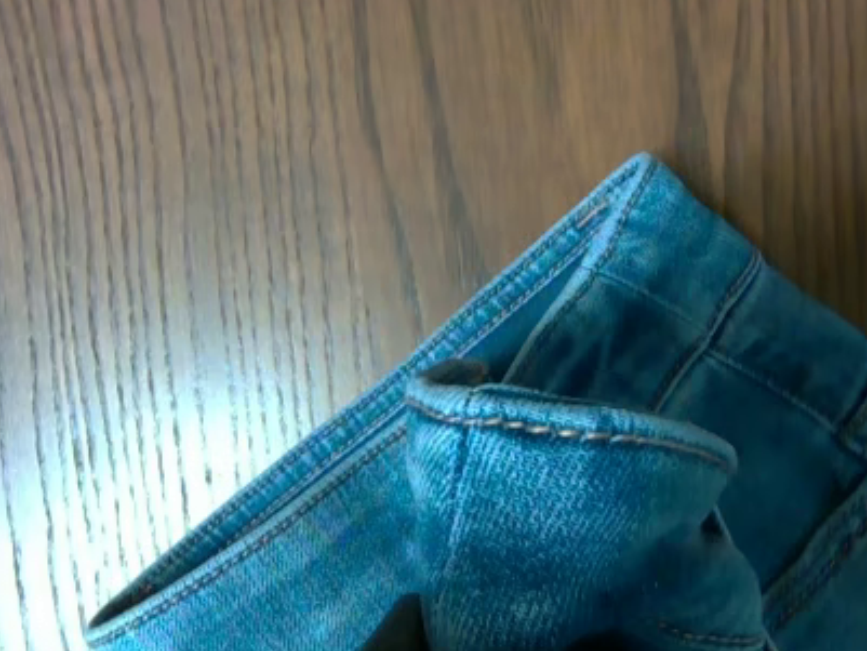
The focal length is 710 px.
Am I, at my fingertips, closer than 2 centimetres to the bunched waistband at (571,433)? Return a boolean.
false
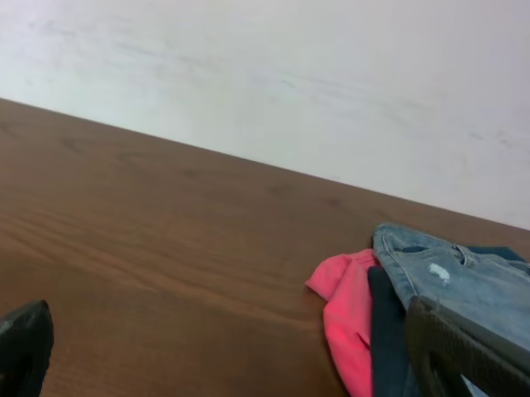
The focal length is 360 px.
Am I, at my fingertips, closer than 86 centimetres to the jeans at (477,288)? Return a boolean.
true
